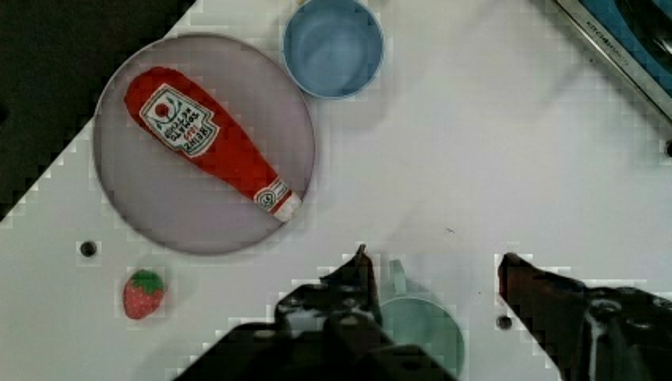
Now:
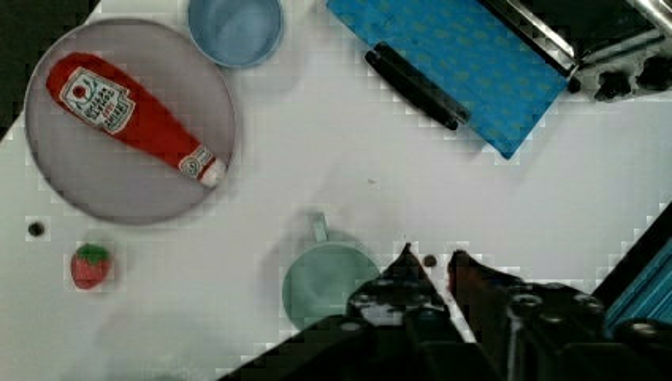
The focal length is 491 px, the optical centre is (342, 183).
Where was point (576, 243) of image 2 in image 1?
[474, 178]
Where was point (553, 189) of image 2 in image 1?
[458, 119]
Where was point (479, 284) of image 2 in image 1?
on the gripper
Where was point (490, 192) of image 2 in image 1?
[392, 116]
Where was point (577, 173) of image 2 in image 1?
[485, 105]
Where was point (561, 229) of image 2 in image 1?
[461, 162]
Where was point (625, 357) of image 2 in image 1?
on the gripper
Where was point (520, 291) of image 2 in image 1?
on the gripper
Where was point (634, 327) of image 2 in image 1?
on the gripper
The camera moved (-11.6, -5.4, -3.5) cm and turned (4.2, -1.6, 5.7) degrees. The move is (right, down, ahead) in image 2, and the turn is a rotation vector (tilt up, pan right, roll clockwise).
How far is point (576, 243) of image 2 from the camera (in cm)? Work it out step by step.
In image 1: (474, 178)
Lens distortion: small
With the camera's turn undone = (474, 178) rotated by (-4.2, 1.6, -5.7) degrees = (490, 200)
Disparity in x = 490 - 576 = -86 px
Pixels from centre = 490 - 342 = 148 px
Depth = (focal length * move right - pixels from centre * move ahead) / disparity = (491 * (-11.6) - 148 * (-3.5)) / (-86) = (-5695.6 - (-518)) / (-86) = -5177.6 / (-86) = 60.2 cm
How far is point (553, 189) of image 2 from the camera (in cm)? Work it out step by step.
In image 1: (458, 119)
Lens distortion: small
With the camera's turn undone = (458, 119) rotated by (-4.2, 1.6, -5.7) degrees = (466, 143)
Disparity in x = 466 - 553 = -87 px
Pixels from centre = 466 - 342 = 124 px
Depth = (focal length * move right - pixels from centre * move ahead) / disparity = (491 * (-11.6) - 124 * (-3.5)) / (-87) = (-5695.6 - (-434)) / (-87) = -5261.6 / (-87) = 60.5 cm
